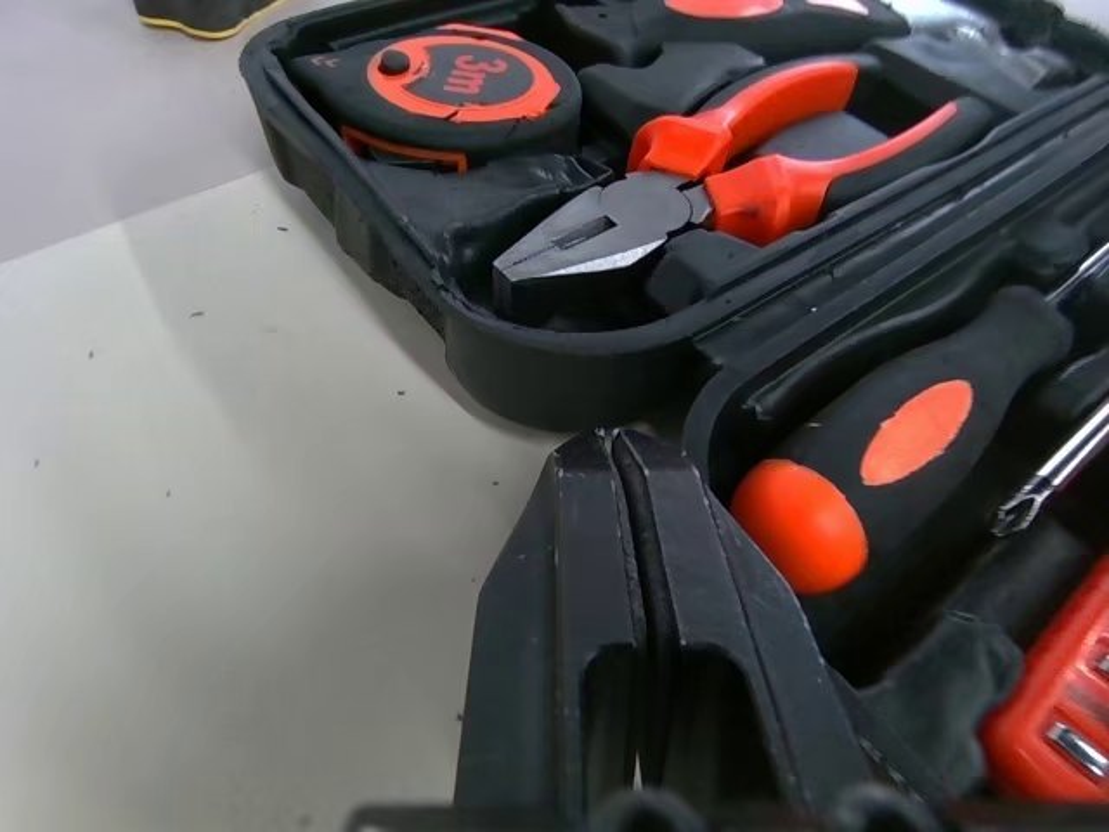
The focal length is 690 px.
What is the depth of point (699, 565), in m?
0.066
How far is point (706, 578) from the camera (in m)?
0.065
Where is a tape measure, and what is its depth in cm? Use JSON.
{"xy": [454, 82], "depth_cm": 15.1}
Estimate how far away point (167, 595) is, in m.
0.106
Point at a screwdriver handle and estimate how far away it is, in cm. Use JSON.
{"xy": [867, 470], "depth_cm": 9.9}
